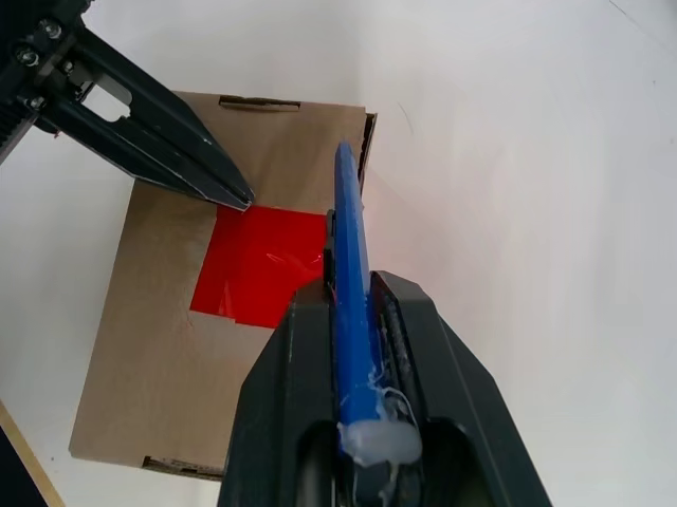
Distance from camera: which is greater, the spot at [501, 297] or the spot at [57, 120]? Answer: The spot at [501, 297]
At which pixel can you see the tape, and how far away, in centimetres? Don't guess: give unknown if it isn't shown. Answer: [260, 264], 16 centimetres
From where this photo was taken, how far away is the spot at [426, 60], in centimetres? Answer: ~23 centimetres
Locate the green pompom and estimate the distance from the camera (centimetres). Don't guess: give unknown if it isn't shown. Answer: unknown
